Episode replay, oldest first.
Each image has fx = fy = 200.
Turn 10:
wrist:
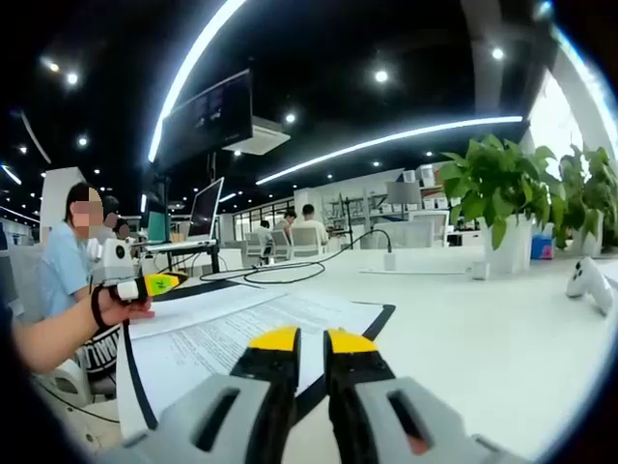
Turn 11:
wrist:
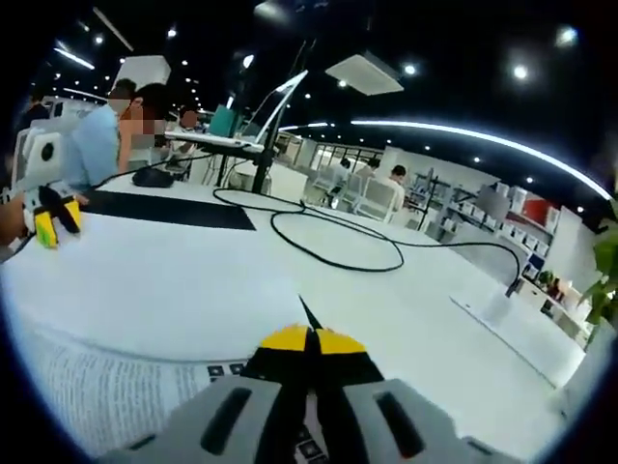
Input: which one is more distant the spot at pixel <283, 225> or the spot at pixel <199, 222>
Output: the spot at pixel <283, 225>
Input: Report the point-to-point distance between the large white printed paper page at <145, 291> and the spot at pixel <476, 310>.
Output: roughly 1.4ft
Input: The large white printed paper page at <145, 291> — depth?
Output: roughly 0.3ft
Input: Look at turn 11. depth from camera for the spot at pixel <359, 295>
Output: roughly 0.7ft
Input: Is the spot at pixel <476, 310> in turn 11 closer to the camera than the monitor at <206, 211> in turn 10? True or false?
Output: true
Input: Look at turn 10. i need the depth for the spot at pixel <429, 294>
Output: roughly 1.0ft
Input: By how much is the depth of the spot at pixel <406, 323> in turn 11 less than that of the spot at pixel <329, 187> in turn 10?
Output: 20.0ft
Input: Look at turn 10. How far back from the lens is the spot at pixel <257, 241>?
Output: roughly 14.8ft
